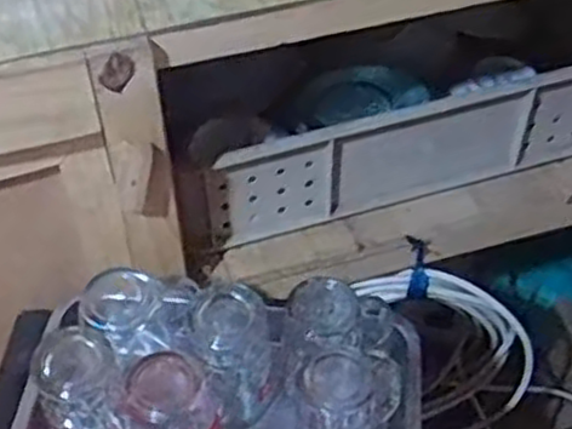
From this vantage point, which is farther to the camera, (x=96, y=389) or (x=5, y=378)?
(x=5, y=378)

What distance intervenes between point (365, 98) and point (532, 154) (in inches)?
8.51

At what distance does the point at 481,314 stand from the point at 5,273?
57.0cm

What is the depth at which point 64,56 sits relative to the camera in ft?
2.18

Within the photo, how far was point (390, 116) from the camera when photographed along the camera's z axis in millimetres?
913

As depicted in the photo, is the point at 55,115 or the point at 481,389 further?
the point at 481,389

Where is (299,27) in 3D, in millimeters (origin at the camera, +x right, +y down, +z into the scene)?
(11, -157, 726)

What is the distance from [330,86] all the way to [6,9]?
1.449 feet

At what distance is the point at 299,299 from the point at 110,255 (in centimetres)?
23.4

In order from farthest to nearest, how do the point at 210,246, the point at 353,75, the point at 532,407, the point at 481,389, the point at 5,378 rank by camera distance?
the point at 532,407, the point at 481,389, the point at 353,75, the point at 210,246, the point at 5,378

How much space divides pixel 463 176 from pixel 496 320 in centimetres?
19.3

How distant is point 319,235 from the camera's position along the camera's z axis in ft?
3.20

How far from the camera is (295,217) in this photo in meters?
0.98

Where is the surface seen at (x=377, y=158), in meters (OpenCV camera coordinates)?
(0.101, -0.063, 0.961)

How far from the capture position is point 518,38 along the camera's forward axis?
1.15 m

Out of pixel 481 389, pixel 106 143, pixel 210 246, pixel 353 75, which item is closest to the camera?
pixel 106 143

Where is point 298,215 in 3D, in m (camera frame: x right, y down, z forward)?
(0.014, 0.001, 0.977)

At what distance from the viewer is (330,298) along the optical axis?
2.369 feet

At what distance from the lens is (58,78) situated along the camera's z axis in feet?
2.21

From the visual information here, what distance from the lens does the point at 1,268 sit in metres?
0.84

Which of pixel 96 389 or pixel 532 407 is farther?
pixel 532 407

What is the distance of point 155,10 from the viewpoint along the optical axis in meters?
0.69

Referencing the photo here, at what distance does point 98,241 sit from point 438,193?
41.2cm
